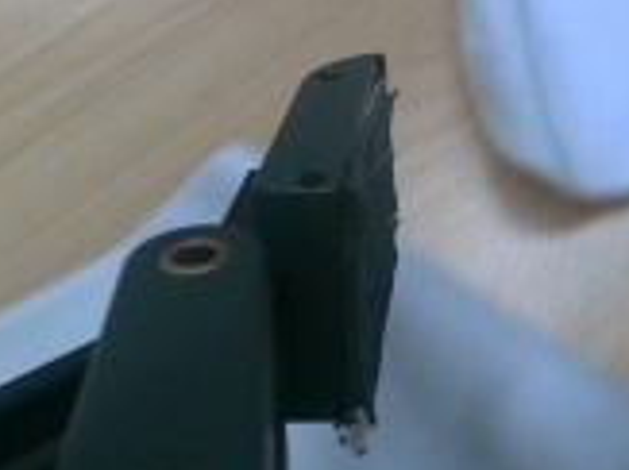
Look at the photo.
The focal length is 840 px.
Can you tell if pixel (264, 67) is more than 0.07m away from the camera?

yes

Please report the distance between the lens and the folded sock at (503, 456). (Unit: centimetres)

14.5

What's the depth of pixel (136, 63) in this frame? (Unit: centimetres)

18.7

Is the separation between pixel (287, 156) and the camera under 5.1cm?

no

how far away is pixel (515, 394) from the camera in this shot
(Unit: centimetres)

14.8

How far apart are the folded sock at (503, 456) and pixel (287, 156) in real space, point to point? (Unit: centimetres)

8.0

